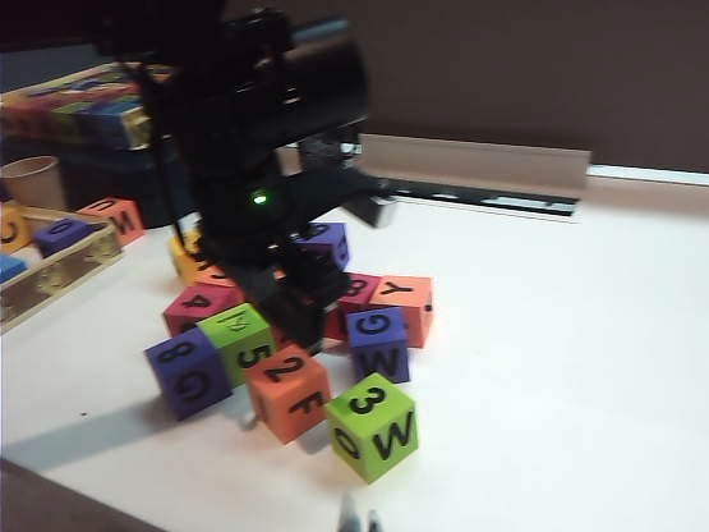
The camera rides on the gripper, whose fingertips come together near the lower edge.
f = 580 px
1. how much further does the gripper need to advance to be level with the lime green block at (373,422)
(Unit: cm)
Roughly 25.2 cm
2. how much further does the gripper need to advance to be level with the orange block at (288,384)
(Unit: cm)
Roughly 29.7 cm
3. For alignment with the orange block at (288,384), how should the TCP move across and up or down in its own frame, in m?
Left 0.099 m, down 0.214 m
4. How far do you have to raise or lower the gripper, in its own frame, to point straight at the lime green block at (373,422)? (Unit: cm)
Down 21.1 cm
